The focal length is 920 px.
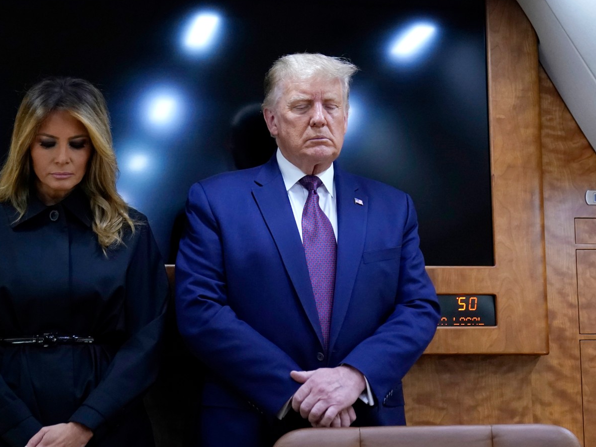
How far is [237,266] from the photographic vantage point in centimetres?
300

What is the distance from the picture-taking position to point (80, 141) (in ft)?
10.0

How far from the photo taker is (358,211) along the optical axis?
124 inches

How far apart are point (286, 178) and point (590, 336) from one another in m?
1.46

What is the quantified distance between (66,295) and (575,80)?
2.21 metres

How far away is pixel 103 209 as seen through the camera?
3042 millimetres

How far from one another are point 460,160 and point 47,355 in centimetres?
180

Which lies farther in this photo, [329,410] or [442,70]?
[442,70]

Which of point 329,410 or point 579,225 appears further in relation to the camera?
point 579,225

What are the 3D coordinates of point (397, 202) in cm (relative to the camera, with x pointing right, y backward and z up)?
(36, -331, 8)

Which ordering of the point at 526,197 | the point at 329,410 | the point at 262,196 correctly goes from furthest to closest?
1. the point at 526,197
2. the point at 262,196
3. the point at 329,410

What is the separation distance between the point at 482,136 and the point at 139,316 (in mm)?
1620

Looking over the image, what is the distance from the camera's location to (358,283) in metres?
3.02

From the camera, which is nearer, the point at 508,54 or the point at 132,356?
the point at 132,356

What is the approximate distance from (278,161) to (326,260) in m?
0.43

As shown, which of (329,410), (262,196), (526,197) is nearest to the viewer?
(329,410)

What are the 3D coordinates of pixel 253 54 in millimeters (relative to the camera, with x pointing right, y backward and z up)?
(-174, -3634, 665)

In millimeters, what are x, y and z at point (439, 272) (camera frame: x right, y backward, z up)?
(548, -3567, -189)

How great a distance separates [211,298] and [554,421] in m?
1.59

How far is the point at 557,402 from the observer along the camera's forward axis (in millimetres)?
3671

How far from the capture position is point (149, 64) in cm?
356

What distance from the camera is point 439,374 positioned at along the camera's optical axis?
3618mm

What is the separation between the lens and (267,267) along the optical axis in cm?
299
